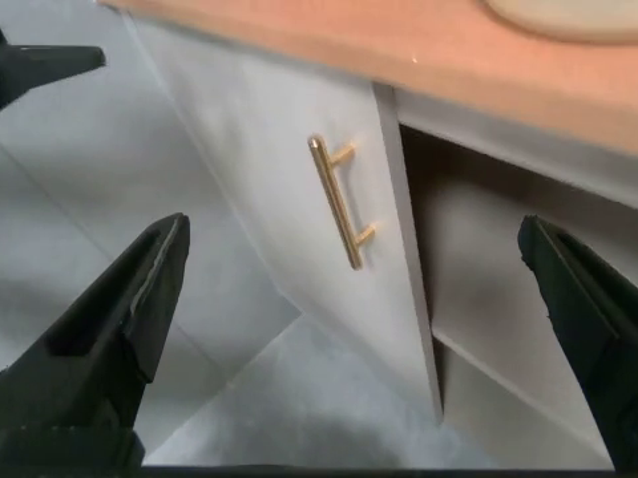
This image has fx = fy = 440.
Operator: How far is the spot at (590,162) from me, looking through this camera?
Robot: 169 millimetres
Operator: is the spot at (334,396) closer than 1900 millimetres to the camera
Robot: yep
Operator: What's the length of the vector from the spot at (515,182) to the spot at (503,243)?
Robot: 104 millimetres
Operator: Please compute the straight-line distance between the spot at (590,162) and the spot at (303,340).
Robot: 884 millimetres
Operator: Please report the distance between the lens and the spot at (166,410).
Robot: 909 millimetres
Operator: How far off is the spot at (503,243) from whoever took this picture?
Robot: 531 millimetres
